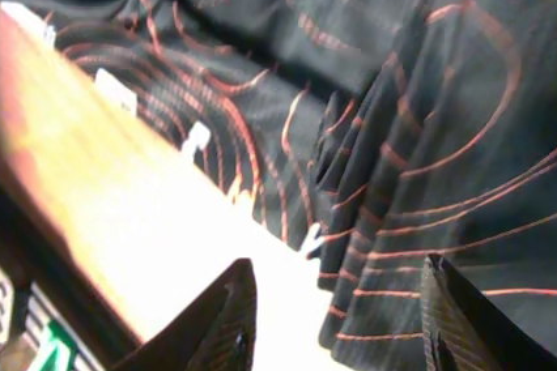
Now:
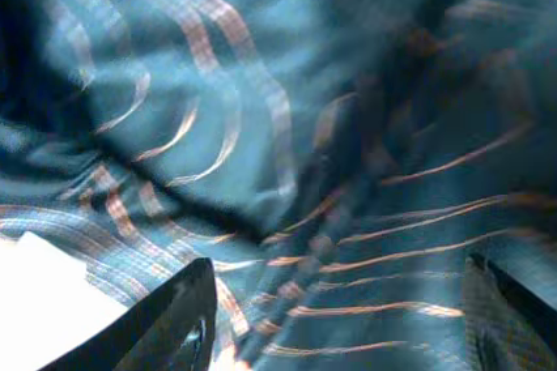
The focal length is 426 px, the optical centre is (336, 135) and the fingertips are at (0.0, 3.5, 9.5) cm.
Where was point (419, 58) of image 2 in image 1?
out of view
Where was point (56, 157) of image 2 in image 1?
out of view
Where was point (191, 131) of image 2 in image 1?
out of view
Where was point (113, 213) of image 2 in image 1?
[150, 33]
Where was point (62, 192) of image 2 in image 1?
[114, 14]
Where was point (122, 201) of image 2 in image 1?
[155, 22]
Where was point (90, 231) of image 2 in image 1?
[139, 62]
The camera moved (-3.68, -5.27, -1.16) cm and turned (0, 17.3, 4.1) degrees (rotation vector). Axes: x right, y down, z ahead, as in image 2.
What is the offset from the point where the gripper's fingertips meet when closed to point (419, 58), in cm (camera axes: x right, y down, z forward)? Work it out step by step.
Same point in image 1: out of view, so can't triangulate
Depth ~ 10.5 cm
Right of the camera = (x - centre x) * depth / focal length = (419 - 336) * 10.5 / 426 = 2.0 cm
Down from the camera = (y - centre y) * depth / focal length = (58 - 135) * 10.5 / 426 = -1.9 cm
From the fingertips = (right, down, depth) - fingertips = (2.0, -1.9, 10.5) - (0.0, 3.5, 9.5) = (2.0, -5.4, 1.0) cm
Between the fingers? no
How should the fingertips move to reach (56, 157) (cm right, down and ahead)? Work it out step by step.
Same point in image 1: out of view, so can't triangulate
Depth ~ 12.7 cm
Right of the camera = (x - centre x) * depth / focal length = (56 - 336) * 12.7 / 426 = -8.3 cm
Down from the camera = (y - centre y) * depth / focal length = (157 - 135) * 12.7 / 426 = 0.7 cm
From the fingertips = (right, down, depth) - fingertips = (-8.3, 0.7, 12.7) - (0.0, 3.5, 9.5) = (-8.3, -2.8, 3.2) cm
Between the fingers? no
